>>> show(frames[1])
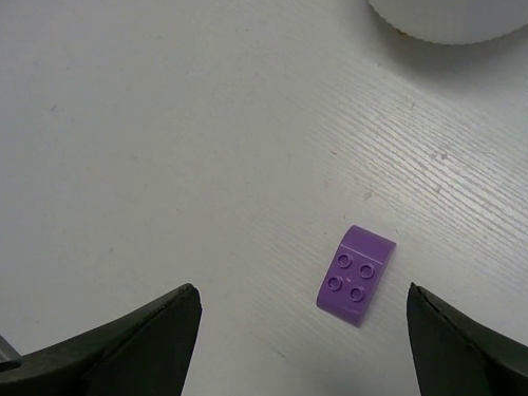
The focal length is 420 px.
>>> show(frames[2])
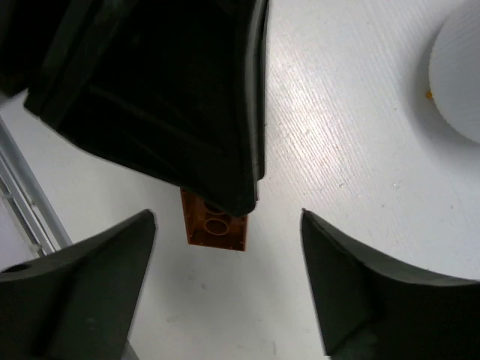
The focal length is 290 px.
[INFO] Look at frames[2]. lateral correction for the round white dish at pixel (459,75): right
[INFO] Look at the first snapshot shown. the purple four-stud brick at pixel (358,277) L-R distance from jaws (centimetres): right: 3.0
